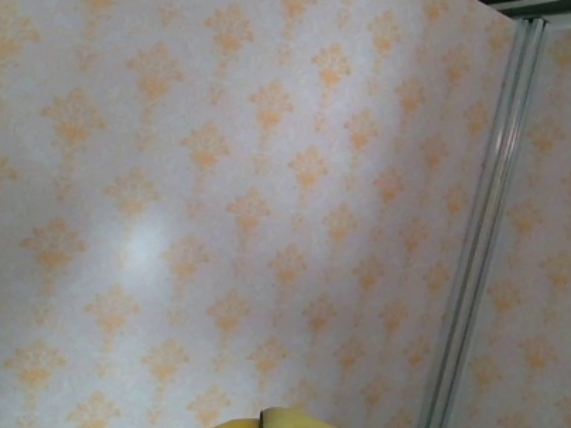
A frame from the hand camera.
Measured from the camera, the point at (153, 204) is 58 centimeters away.
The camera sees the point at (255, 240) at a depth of 66 centimeters.
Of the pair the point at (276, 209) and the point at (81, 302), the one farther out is the point at (276, 209).
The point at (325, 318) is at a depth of 75 centimeters.
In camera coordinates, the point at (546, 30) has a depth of 85 centimeters.
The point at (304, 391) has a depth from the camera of 76 centimeters.
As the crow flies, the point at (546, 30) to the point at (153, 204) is 65 centimeters.
